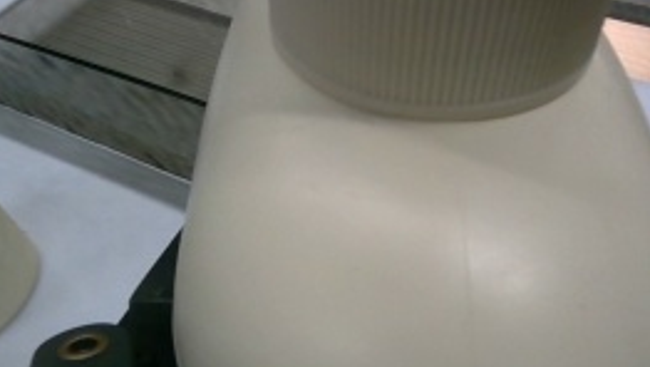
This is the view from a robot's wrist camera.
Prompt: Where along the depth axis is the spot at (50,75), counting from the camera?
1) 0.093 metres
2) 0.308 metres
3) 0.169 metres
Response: 2

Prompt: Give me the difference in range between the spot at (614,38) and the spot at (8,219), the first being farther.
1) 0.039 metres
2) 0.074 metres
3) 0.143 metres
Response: 3

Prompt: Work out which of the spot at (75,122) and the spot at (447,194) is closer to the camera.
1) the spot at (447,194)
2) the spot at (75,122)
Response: 1

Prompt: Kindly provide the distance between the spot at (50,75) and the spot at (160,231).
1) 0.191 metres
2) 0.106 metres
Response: 2

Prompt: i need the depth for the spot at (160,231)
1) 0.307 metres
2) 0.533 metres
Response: 1

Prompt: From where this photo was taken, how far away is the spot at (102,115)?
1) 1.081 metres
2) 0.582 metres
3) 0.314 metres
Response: 3

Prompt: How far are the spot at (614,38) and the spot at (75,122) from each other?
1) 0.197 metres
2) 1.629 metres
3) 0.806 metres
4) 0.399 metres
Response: 4

